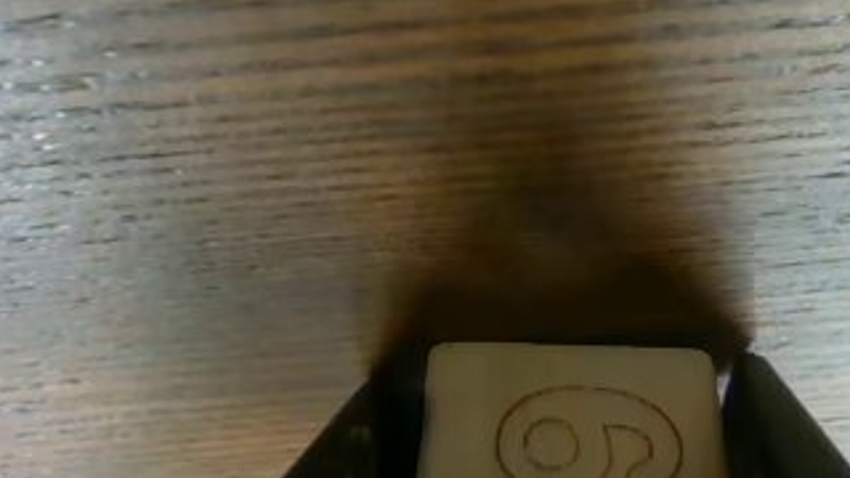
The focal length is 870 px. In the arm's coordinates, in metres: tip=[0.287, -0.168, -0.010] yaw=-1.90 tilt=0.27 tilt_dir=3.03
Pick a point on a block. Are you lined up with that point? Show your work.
Block: pixel (569, 466)
Where the gripper would land: (534, 390)
Gap right in the picture ≈ 0.003 m
Gap up in the picture ≈ 0.013 m, ignoring height (the point only appears below the landing spot because of the viewpoint)
Picture right, in the arm's axes = (cos(yaw), sin(yaw)) = (cos(-1.90), sin(-1.90)) = (-0.323, -0.946)
Picture up, in the arm's axes = (-sin(yaw), cos(yaw)) = (0.946, -0.323)
Move = gap right · picture right + gap up · picture up = 0.003 · (-0.323, -0.946) + 0.013 · (0.946, -0.323) = (0.011, -0.007) m
Goal = tip + move = (0.287, -0.168) + (0.011, -0.007) = (0.298, -0.175) m
Distance to move = √(0.011² + (-0.007)²) = 0.013 m
Lined up (within 0.02 m)? 0.013 < 0.02, so yes
